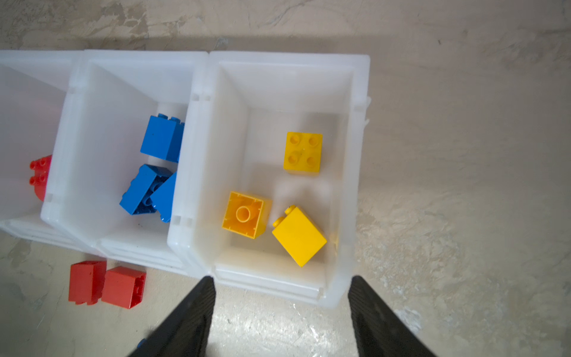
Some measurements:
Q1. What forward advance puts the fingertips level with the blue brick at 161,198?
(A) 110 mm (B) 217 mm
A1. A

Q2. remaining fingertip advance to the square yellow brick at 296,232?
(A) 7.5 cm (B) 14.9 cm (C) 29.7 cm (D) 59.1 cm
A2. A

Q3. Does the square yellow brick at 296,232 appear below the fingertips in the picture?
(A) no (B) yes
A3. A

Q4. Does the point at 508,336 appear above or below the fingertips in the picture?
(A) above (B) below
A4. B

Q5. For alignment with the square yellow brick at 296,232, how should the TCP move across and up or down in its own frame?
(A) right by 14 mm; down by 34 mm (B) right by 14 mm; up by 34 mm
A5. A

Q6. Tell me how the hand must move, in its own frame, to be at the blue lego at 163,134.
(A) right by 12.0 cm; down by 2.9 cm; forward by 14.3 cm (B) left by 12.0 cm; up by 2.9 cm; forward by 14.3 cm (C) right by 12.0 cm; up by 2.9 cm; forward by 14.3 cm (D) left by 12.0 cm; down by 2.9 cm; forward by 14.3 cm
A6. B

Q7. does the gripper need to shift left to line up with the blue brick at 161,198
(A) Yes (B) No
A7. A

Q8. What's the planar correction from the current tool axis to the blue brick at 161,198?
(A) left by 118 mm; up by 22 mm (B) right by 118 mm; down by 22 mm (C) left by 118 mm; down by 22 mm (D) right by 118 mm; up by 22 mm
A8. C

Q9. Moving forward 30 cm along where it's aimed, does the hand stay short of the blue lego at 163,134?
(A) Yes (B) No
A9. B

